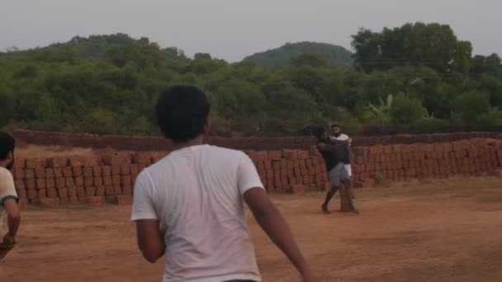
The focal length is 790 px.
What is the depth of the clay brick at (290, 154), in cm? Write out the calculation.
Opposite edges: (282, 153), (297, 154)
True span ~ 37.5 cm
Apparent span = sqrt((297 - 282)**2 + (154 - 153)**2) = 15 px
Distance from the camera = focal length * true span / apparent span = 790 * 37.5 / 15 = 1975.0 cm
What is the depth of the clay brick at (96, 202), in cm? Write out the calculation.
Opposite edges: (87, 200), (103, 200)
True span ~ 31.7 cm
Apparent span = 103 - 87 = 16 px
Distance from the camera = focal length * true span / apparent span = 790 * 31.7 / 16 = 1565.2 cm
